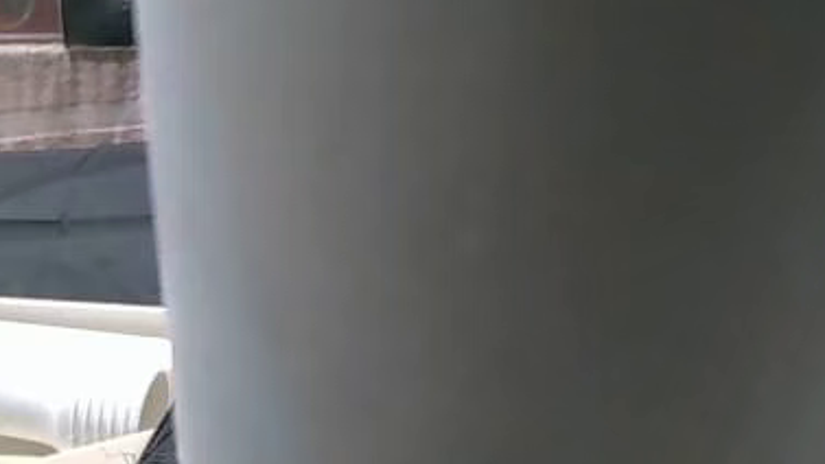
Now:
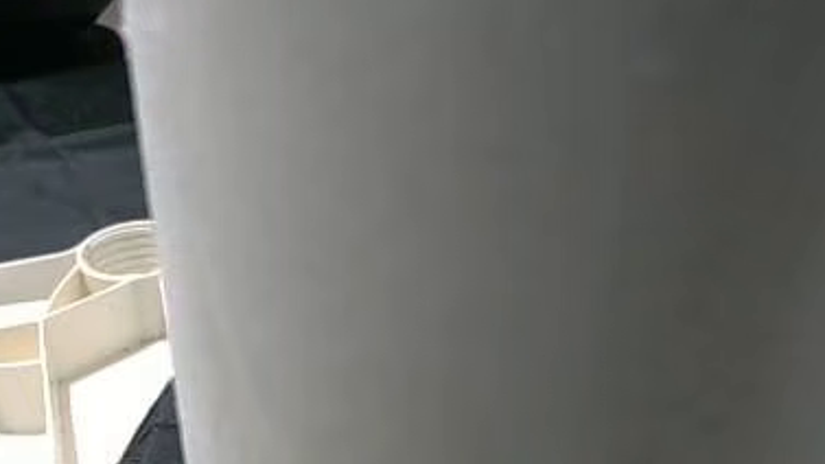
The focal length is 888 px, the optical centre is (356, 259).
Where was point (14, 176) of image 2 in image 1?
hidden
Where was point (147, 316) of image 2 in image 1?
hidden
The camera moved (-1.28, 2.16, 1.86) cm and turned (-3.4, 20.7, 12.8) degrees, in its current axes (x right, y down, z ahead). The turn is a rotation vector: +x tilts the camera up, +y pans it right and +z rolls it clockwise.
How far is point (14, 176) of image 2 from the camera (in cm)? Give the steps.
Match in image 1: hidden, so can't triangulate
Depth by eye ≈ 54.1 cm
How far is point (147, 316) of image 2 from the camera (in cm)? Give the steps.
Match in image 1: hidden, so can't triangulate
Depth by eye ≈ 35.7 cm
